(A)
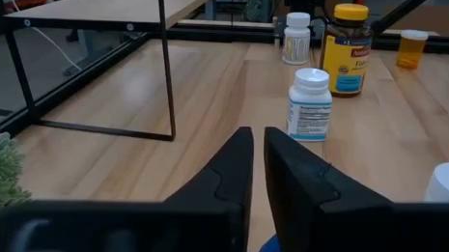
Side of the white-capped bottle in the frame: right.
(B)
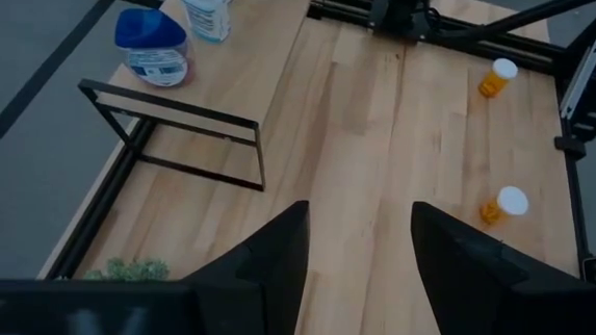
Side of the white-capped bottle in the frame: left.
